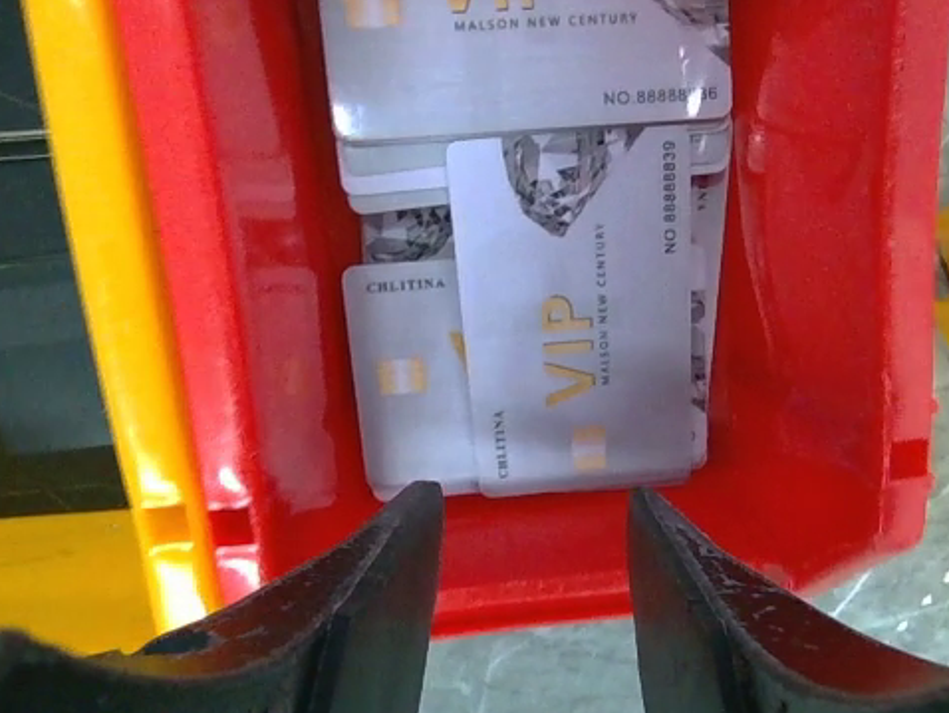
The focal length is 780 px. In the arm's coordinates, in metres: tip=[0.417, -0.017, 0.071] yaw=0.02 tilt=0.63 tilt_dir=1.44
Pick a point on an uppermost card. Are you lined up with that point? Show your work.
Uppermost card: at (469, 28)
Spot straight below the gripper: (528, 435)
Error right in the picture ≈ -0.012 m
Error up in the picture ≈ 0.091 m
Picture right, in the arm's axes = (cos(yaw), sin(yaw)) = (cos(0.02), sin(0.02)) = (1.000, 0.020)
Picture up, in the arm's axes = (-sin(yaw), cos(yaw)) = (-0.020, 1.000)
Move = error right × picture right + error up × picture up = -0.012 × (1.000, 0.020) + 0.091 × (-0.020, 1.000) = (-0.014, 0.091) m
New position = tip + move = (0.417, -0.017) + (-0.014, 0.091) = (0.403, 0.074) m
Distance to move = √((-0.014)² + 0.091²) = 0.092 m
Lined up (within 0.02 m)? 0.092 ≥ 0.02, so no
